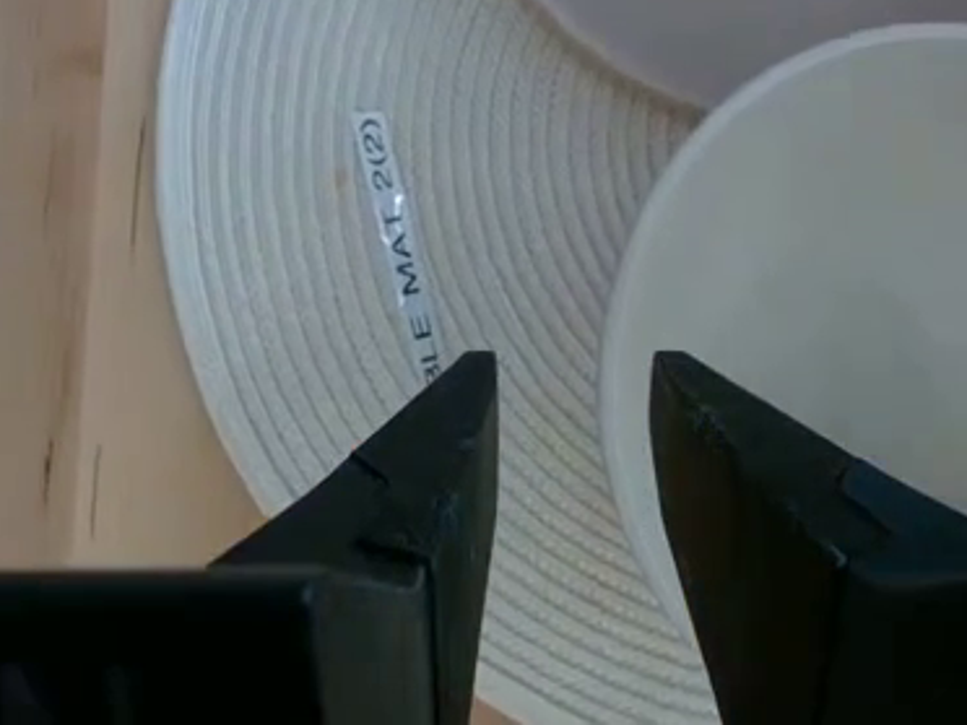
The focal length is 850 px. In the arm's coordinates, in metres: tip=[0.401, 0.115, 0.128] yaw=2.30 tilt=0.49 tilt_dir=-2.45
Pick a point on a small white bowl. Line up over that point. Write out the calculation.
Small white bowl: pixel (944, 352)
Spot straight below the gripper: (545, 383)
Error right in the picture ≈ 0.114 m
Error up in the picture ≈ 0.009 m
Picture right, in the arm's axes = (cos(yaw), sin(yaw)) = (cos(2.30), sin(2.30)) = (-0.666, 0.746)
Picture up, in the arm's axes = (-sin(yaw), cos(yaw)) = (-0.746, -0.666)
Move = error right * picture right + error up * picture up = 0.114 * (-0.666, 0.746) + 0.009 * (-0.746, -0.666) = (-0.083, 0.079) m
New position = tip + move = (0.401, 0.115) + (-0.083, 0.079) = (0.318, 0.194) m
Length of the move = sqrt((-0.083)^2 + 0.079^2) = 0.115 m
Lined up to begin with (within 0.02 m)? 0.115 >= 0.02, so no
